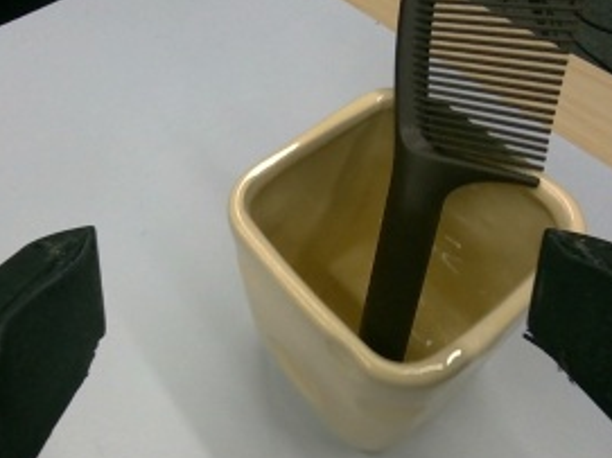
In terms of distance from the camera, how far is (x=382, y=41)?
35.2 cm

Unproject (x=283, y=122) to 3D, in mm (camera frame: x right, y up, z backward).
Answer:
(-15, 68, -311)

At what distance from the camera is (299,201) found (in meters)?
0.179

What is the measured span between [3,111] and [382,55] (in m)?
0.265

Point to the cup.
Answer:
[321,346]

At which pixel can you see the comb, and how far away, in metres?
(477,55), 0.143 metres

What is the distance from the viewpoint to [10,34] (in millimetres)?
364

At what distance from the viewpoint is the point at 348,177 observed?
19.2 centimetres

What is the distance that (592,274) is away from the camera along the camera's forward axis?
0.258ft

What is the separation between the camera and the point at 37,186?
28.7cm

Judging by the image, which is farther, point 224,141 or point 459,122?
point 224,141

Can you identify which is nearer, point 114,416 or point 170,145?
point 114,416

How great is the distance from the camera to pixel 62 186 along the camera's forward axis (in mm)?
286

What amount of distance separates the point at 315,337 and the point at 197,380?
0.379 feet

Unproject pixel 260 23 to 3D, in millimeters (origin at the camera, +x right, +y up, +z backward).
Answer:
(-34, 156, -367)

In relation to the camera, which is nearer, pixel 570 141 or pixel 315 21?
pixel 570 141

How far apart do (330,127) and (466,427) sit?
14.1cm

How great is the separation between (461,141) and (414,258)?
4.0 cm

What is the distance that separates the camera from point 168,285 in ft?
0.822
